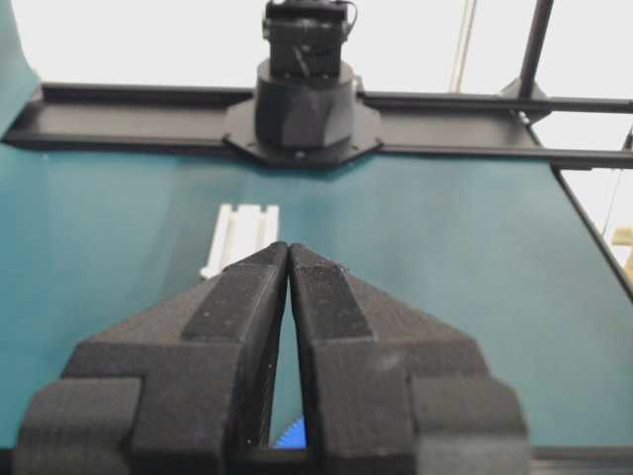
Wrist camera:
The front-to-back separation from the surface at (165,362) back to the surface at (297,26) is 595 millimeters.
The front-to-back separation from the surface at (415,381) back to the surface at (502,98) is 860 millimeters.
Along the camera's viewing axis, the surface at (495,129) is 884 millimeters out.
